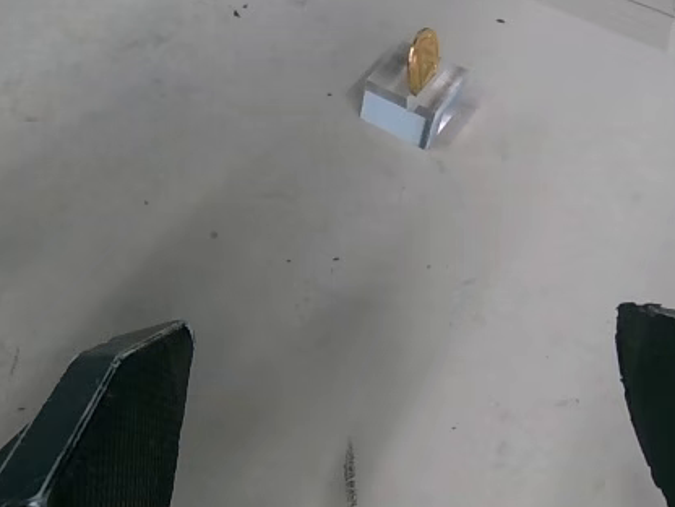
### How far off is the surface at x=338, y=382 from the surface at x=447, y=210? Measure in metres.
0.079 metres

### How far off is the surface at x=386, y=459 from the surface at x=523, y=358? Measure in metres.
0.055 metres

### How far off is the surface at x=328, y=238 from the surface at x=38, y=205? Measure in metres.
0.096 metres

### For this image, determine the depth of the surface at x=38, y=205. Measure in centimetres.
21.2 centimetres

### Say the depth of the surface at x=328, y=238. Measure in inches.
8.5 inches

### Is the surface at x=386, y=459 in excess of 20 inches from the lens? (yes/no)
no

